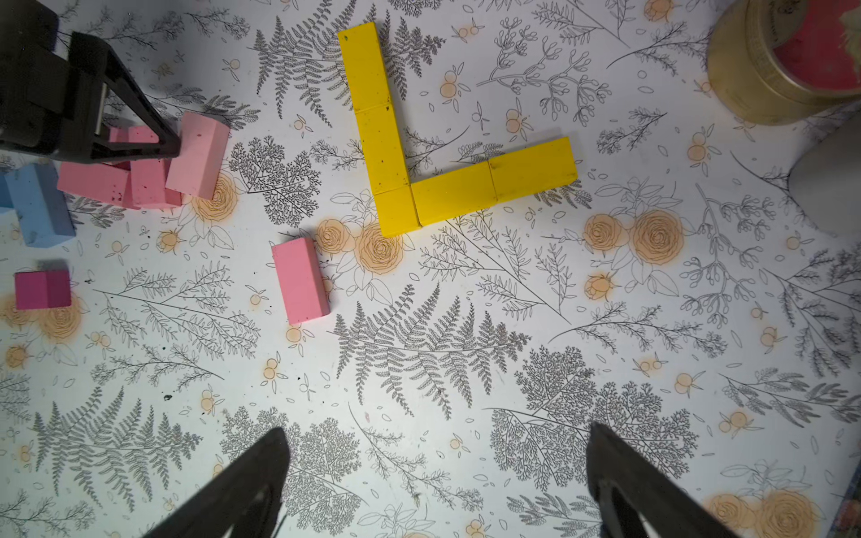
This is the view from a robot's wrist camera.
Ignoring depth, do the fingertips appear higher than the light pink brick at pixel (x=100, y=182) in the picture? No.
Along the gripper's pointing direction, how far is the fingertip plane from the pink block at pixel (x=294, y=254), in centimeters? Approx. 15.6 centimetres.
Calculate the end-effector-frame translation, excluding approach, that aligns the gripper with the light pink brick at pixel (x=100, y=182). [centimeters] Approximately 27.9 centimetres to the left and 3.8 centimetres up.
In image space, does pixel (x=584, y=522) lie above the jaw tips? No.
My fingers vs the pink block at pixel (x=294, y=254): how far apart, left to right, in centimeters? Roughly 11.3 centimetres to the left.
